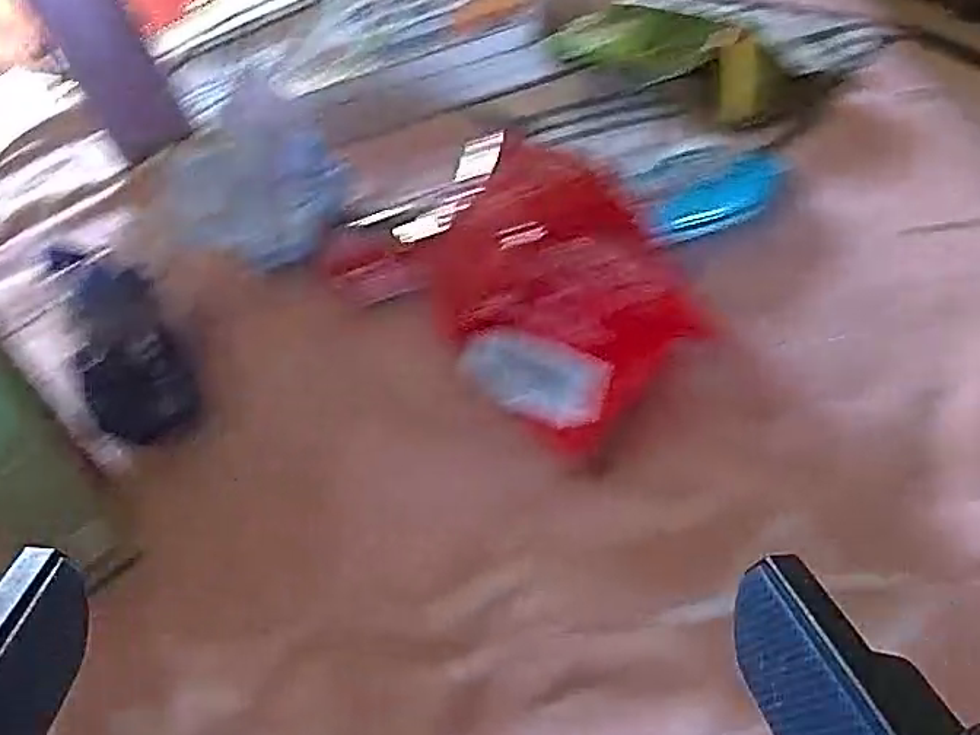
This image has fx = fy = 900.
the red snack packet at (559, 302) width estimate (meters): 0.063
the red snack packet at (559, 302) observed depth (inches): 8.5
